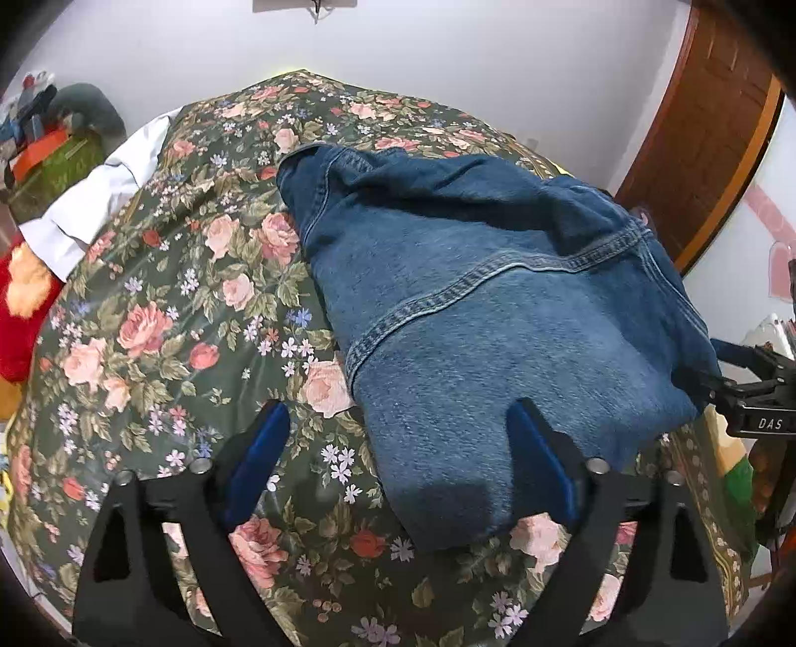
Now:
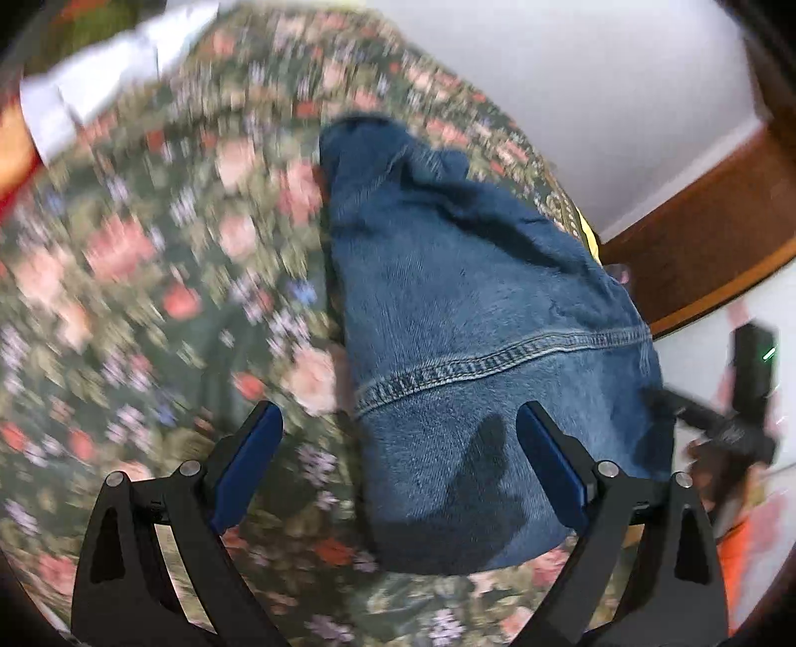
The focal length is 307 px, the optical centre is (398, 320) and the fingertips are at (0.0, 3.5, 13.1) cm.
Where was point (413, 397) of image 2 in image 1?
[381, 344]
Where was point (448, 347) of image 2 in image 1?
[405, 294]
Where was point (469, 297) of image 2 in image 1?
[415, 247]
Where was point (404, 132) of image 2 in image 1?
[330, 148]
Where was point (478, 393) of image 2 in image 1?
[440, 321]
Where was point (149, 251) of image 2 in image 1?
[169, 324]
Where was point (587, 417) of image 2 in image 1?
[581, 322]
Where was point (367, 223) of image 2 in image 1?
[325, 233]
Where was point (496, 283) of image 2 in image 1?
[442, 230]
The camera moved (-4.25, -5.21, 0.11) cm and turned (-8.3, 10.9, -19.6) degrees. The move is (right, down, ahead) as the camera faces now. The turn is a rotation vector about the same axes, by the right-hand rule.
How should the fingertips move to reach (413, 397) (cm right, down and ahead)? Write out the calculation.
Match in image 1: (381, 344)
Lens distortion: small
Corrected for the turn = (381, 344) rotated by (8.3, -10.9, 19.6) degrees = (322, 283)
Shift in y = 283 - 397 = -114 px
Pixels from centre = 283 - 320 = -37 px
Depth = (focal length * move down - pixels from centre * move ahead) / shift = (307 * (-5.21) - (-37) * 0.11) / (-114) = (-1599.47 - (-4.07)) / (-114) = -1595.4 / (-114) = 14.0 cm
Right of the camera = (x - centre x) * depth / focal length = (413 - 398) * 14.0 / 307 = 0.7 cm
Down from the camera = (y - centre y) * depth / focal length = (397 - 320) * 14.0 / 307 = 3.5 cm
Offset = (right, down, depth) - fingertips = (0.7, 3.5, 14.0) - (0.0, 3.5, 13.1) = (0.7, 0.0, 0.9) cm
Between the fingers? maybe
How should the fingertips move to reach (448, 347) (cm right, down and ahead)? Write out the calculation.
Match in image 1: (405, 294)
Lens distortion: small
Corrected for the turn = (405, 294) rotated by (8.3, -10.9, 19.6) degrees = (363, 242)
Shift in y = 242 - 347 = -105 px
Pixels from centre = 242 - 320 = -78 px
Depth = (focal length * move down - pixels from centre * move ahead) / shift = (307 * (-5.21) - (-78) * 0.11) / (-105) = (-1599.47 - (-8.58)) / (-105) = -1590.89 / (-105) = 15.2 cm
Right of the camera = (x - centre x) * depth / focal length = (448 - 398) * 15.2 / 307 = 2.5 cm
Down from the camera = (y - centre y) * depth / focal length = (347 - 320) * 15.2 / 307 = 1.3 cm
Offset = (right, down, depth) - fingertips = (2.5, 1.3, 15.2) - (0.0, 3.5, 13.1) = (2.5, -2.2, 2.1) cm
Between the fingers? no
